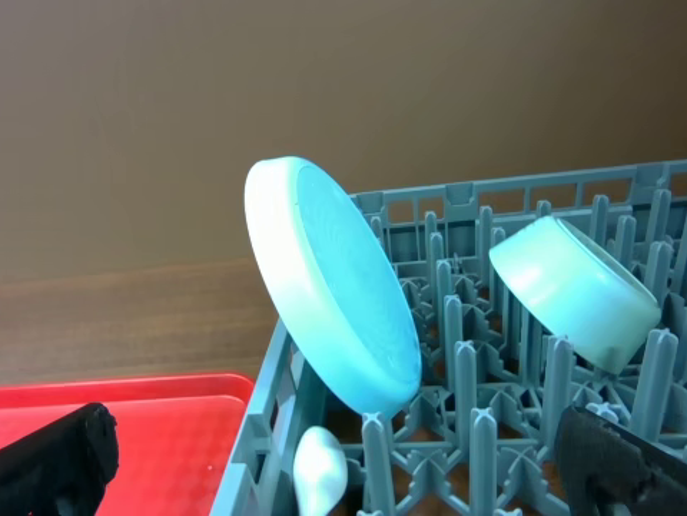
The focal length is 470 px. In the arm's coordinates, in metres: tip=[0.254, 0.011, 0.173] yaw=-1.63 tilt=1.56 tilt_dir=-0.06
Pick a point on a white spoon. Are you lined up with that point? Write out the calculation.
White spoon: at (318, 472)
Where the gripper would land if lowered straight down: below the image
Gap right in the image ≈ -0.029 m
Gap up in the image ≈ 0.107 m
Image right, in the arm's axes = (cos(yaw), sin(yaw)) = (cos(-1.63), sin(-1.63)) = (-0.059, -0.998)
Image up, in the arm's axes = (-sin(yaw), cos(yaw)) = (0.998, -0.059)
Move = gap right × image right + gap up × image up = -0.029 × (-0.059, -0.998) + 0.107 × (0.998, -0.059) = (0.108, 0.023) m
Target = tip + move = (0.254, 0.011) + (0.108, 0.023) = (0.362, 0.034) m
Length of the move = √(0.108² + 0.023²) = 0.110 m
Lined up (within 0.02 m)? 0.110 ≥ 0.02, so no
